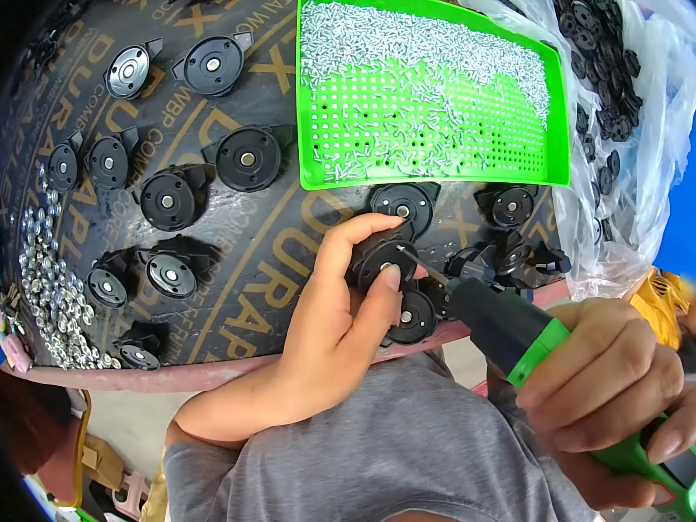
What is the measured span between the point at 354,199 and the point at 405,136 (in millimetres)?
60

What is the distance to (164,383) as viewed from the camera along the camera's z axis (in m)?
0.198

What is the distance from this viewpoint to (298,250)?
0.199 meters

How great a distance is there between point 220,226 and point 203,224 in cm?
1.5

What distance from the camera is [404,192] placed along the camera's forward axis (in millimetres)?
182

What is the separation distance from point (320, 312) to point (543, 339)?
0.110m

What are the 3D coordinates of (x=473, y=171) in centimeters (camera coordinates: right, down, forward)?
(10.1, -7.4, 19.3)

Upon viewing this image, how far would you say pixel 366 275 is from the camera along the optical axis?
166mm

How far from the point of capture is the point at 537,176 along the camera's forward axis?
207 millimetres

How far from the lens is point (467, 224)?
0.723 ft

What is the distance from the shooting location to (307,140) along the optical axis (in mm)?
165

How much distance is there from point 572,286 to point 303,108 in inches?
14.65

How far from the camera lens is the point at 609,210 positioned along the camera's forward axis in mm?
253

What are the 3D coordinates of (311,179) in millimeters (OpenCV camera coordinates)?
(-25, -54, 172)

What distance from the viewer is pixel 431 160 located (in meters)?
0.183

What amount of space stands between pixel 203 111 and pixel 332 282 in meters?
0.156

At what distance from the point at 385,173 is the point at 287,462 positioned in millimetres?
221

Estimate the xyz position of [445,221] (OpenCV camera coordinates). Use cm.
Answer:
(8.2, -3.4, 21.5)
